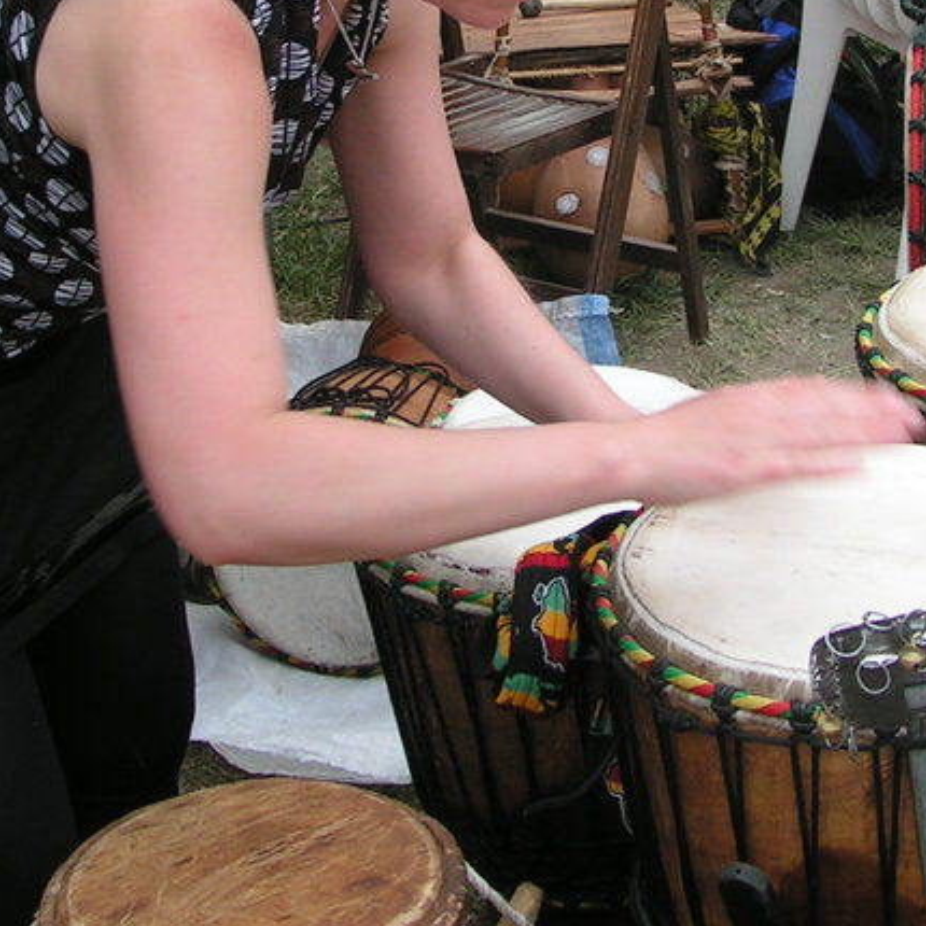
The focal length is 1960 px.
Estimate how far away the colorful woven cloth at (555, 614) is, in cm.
172.2
